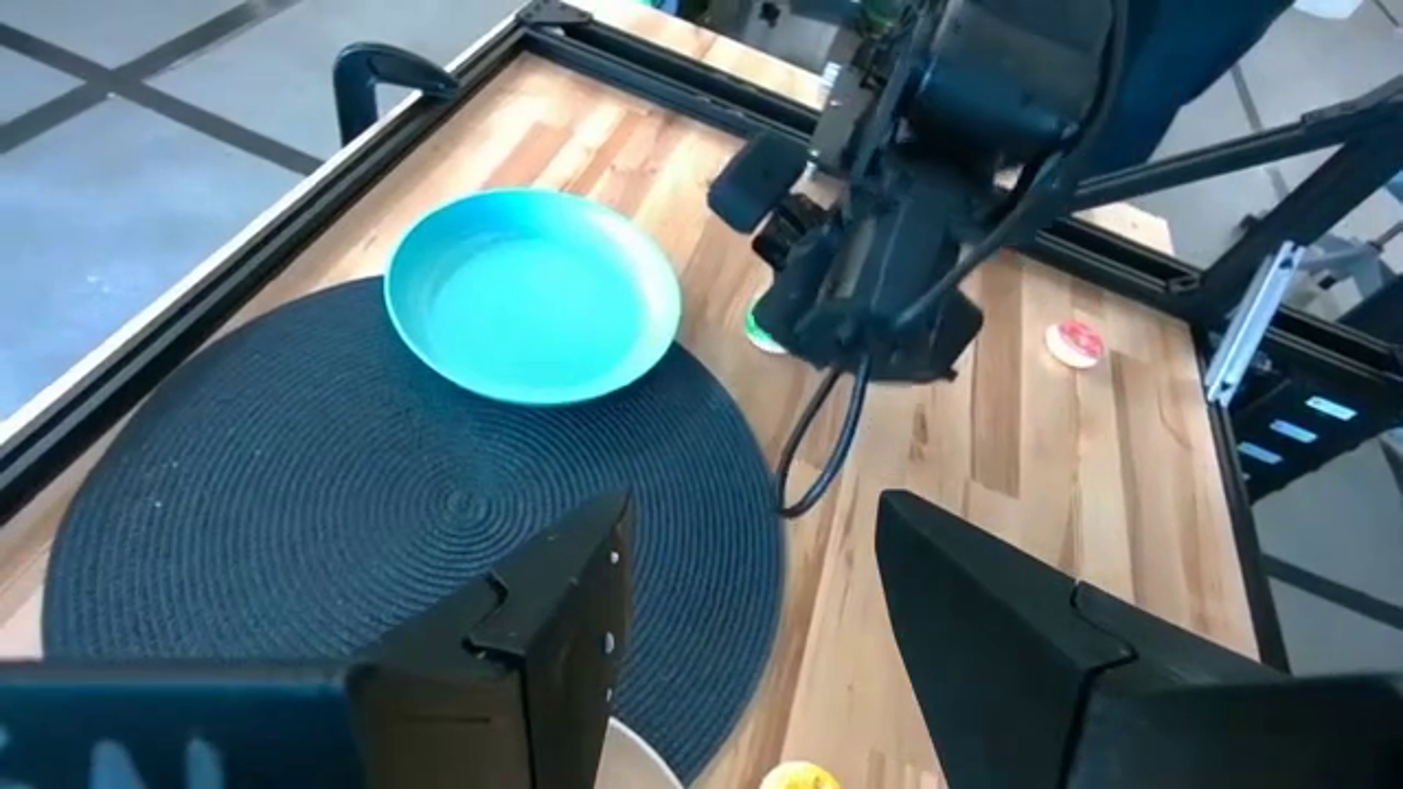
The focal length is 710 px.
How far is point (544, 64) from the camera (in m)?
0.726
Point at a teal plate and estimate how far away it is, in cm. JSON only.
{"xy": [533, 294], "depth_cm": 52.9}
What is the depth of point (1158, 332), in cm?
71.7
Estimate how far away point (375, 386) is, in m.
0.451
